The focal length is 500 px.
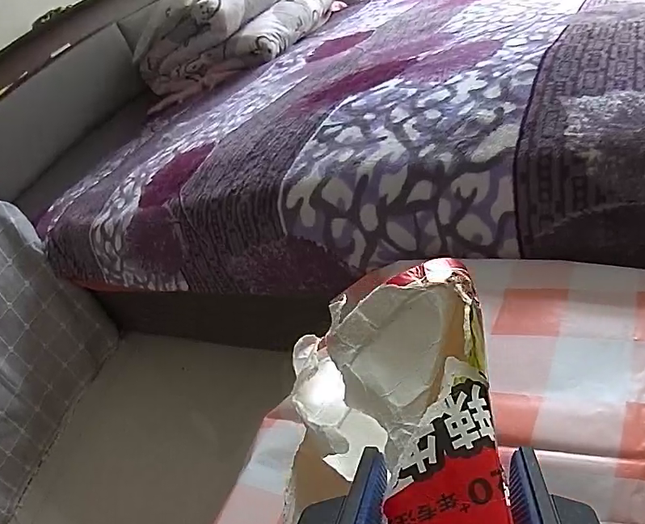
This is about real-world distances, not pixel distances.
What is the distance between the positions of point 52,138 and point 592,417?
66.29 inches

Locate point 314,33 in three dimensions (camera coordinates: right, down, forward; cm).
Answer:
(-6.6, -78.6, 160.3)

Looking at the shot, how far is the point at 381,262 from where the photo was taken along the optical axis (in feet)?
1.83

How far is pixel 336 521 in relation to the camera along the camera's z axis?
3.16 inches

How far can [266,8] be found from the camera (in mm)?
1488

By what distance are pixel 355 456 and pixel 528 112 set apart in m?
0.43

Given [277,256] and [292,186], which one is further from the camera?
[277,256]

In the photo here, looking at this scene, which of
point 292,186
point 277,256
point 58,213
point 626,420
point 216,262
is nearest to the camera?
point 626,420

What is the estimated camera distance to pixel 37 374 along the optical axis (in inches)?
43.13

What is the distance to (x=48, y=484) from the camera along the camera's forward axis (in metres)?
0.98

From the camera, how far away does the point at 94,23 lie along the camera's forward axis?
5.122 ft

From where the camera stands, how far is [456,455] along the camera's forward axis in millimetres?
92

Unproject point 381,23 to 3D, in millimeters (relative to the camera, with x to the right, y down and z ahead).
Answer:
(121, -647, 1240)

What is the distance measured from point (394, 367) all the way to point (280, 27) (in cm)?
156.6

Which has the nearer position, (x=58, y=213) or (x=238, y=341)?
(x=238, y=341)

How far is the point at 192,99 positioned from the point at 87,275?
744 millimetres

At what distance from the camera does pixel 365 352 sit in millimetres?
128

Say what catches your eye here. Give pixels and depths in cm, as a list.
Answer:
- torn red snack bag [429, 443]: 9.7 cm
- purple blanket [573, 120]: 41.1 cm
